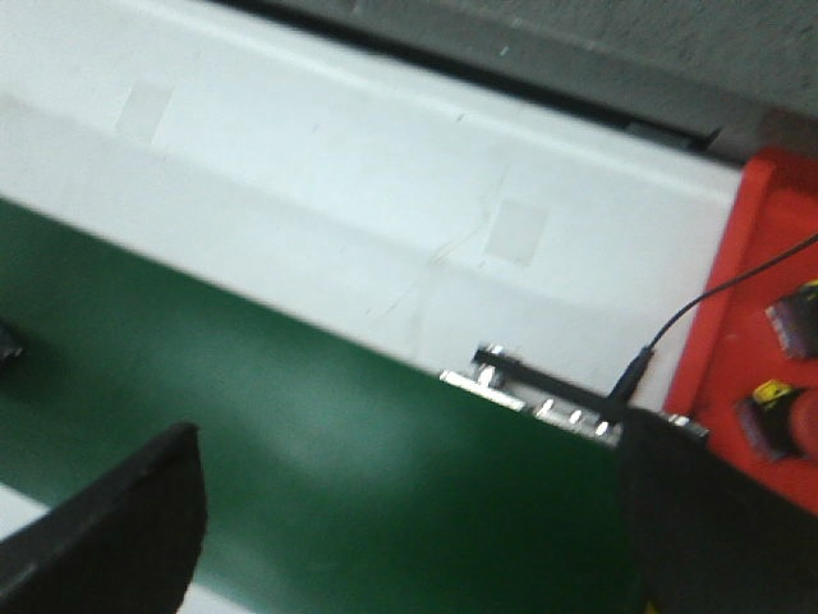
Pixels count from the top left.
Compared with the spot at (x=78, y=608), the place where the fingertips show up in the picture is higher.
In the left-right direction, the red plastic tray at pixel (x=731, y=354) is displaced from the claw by 18 centimetres right.
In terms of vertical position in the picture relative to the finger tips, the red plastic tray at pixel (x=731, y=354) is further up.
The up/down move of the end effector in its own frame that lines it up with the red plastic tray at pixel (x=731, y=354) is 9 centimetres down.
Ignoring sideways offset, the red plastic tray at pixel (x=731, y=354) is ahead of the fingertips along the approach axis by 23 centimetres.
